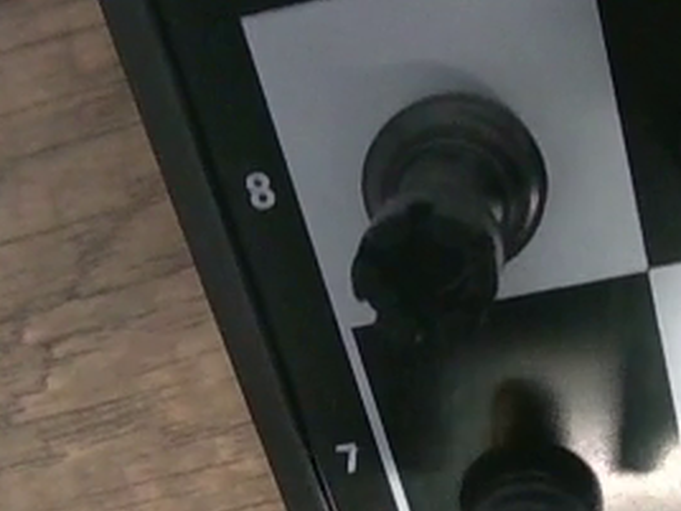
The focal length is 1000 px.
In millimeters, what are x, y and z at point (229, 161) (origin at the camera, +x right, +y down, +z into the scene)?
(-10, -9, 103)

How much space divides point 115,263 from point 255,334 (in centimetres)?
2.8

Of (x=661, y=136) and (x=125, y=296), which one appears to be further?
(x=125, y=296)

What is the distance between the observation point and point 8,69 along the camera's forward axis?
122 mm

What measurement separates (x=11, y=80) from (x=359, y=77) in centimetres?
4.7

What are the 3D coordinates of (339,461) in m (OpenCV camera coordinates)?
(0.000, 0.023, 0.113)

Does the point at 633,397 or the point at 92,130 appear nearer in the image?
the point at 633,397

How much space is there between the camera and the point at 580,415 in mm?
104

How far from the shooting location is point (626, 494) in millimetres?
107

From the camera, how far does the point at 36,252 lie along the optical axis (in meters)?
0.130

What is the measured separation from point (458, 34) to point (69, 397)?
0.074m

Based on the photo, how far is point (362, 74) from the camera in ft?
0.316

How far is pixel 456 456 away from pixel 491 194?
0.037 m

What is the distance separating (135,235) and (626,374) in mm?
61

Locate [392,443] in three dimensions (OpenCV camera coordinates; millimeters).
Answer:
(6, 21, 110)

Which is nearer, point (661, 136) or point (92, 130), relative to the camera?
point (661, 136)

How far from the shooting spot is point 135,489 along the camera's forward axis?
0.140 m

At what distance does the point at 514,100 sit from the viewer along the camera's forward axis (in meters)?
0.094

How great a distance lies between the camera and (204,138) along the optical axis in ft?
0.336

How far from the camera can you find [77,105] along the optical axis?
0.122 meters

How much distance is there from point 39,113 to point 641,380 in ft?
0.246
